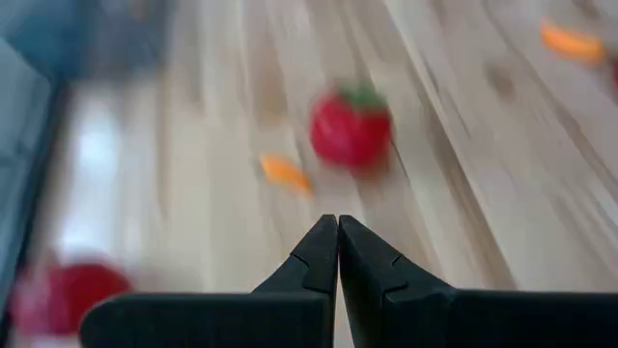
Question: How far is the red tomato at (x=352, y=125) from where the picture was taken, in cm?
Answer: 22.2

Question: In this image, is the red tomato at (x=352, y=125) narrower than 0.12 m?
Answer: yes

